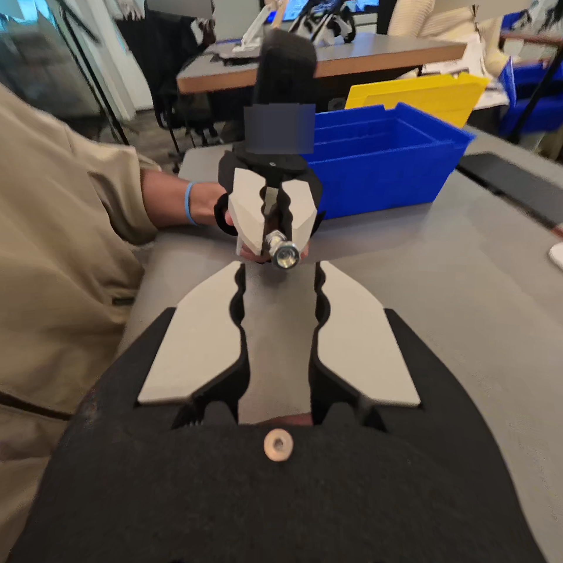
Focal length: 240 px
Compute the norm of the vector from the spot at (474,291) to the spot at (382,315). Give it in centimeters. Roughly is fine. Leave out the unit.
27

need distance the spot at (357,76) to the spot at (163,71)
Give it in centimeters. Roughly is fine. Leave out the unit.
180

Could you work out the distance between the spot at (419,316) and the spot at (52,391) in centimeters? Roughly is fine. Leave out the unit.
39

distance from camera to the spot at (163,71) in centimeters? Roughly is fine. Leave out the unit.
172

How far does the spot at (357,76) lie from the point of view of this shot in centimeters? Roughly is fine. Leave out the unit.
65

